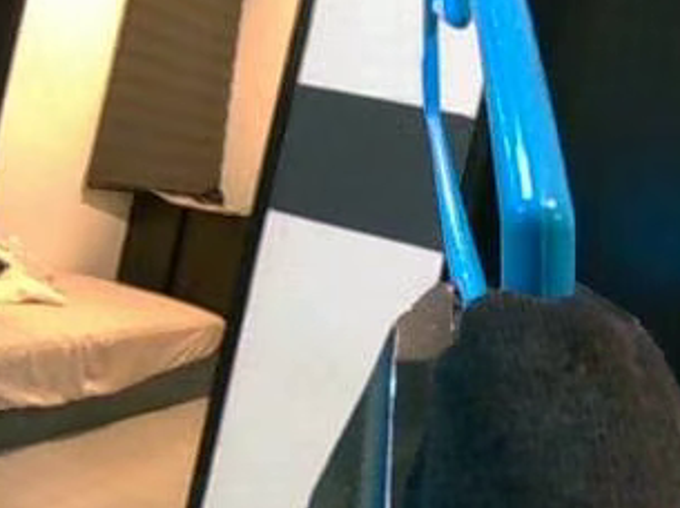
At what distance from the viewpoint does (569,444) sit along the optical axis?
2.61 inches

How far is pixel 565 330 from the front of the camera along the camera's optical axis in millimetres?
74

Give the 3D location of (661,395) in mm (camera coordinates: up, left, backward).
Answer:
(-12, -26, -73)

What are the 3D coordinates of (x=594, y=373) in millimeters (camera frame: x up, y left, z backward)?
(-9, -20, -71)

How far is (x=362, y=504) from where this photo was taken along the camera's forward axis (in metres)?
0.079

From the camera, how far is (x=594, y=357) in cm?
7.2

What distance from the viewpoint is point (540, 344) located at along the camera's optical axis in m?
0.073

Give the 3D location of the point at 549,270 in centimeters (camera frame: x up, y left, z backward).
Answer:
(-0.1, -1.9, -7.9)

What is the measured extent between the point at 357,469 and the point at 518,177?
3.0 cm

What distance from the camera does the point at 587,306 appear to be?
7.7cm

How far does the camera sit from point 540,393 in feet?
0.229

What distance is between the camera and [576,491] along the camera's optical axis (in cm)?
6.4

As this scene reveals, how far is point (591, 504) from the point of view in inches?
2.49
